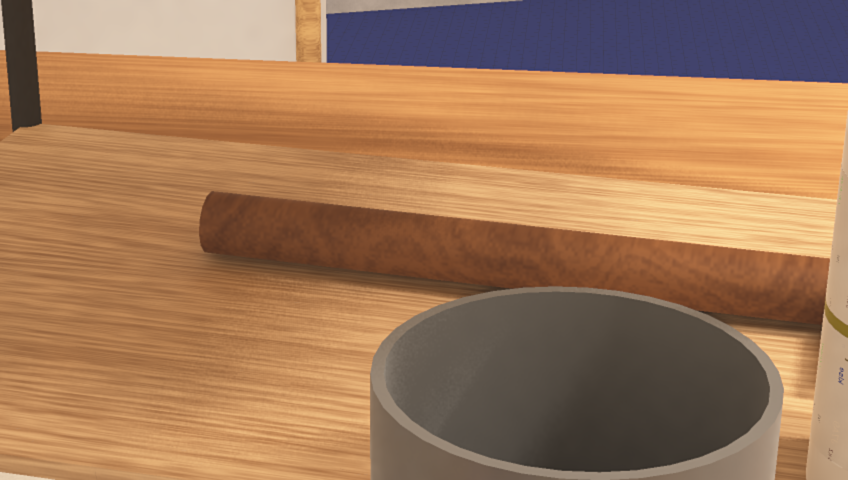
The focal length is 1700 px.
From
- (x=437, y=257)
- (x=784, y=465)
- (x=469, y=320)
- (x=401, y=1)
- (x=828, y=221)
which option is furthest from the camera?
(x=401, y=1)

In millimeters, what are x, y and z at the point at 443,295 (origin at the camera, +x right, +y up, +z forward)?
(7, -21, 643)

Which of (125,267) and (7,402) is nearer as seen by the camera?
(7,402)

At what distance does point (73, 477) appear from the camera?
52.8 cm

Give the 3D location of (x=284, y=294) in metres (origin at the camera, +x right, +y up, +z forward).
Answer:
(-0.053, -0.021, 0.642)

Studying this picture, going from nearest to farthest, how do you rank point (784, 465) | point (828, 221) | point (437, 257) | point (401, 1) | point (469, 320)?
1. point (469, 320)
2. point (784, 465)
3. point (437, 257)
4. point (828, 221)
5. point (401, 1)

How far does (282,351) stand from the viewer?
1.964 ft

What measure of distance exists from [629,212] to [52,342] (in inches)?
9.99

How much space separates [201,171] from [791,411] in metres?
0.309

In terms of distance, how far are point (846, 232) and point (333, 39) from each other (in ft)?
11.566

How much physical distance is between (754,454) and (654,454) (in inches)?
2.96

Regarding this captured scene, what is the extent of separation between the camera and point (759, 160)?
80.4 cm

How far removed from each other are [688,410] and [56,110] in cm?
51.9

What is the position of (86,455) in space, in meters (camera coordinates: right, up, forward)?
(-0.106, -0.067, 0.531)

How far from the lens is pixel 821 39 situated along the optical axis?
4.007 metres

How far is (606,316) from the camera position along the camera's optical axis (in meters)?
0.419

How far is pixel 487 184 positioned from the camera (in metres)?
0.750

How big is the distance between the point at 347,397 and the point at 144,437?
0.228 ft

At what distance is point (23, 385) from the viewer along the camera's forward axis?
573 mm

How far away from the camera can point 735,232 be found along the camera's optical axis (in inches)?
27.67

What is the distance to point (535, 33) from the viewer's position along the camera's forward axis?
4.025m

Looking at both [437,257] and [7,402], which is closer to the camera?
[7,402]
